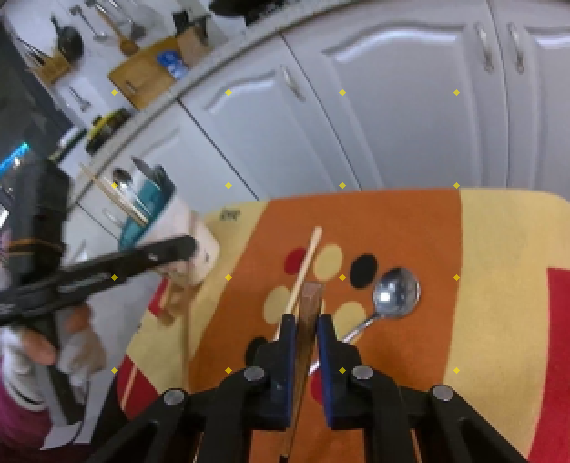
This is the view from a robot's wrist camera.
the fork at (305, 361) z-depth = 11.2 centimetres.
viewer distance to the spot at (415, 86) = 44.4 centimetres.
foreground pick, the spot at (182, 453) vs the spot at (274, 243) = The spot at (182, 453).
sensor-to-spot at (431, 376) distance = 14.1 centimetres.
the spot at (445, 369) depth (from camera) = 13.9 centimetres.
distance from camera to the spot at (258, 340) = 24.2 centimetres.
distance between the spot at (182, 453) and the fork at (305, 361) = 7.4 centimetres.
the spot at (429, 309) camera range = 17.5 centimetres.
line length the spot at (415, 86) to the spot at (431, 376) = 54.3 centimetres.
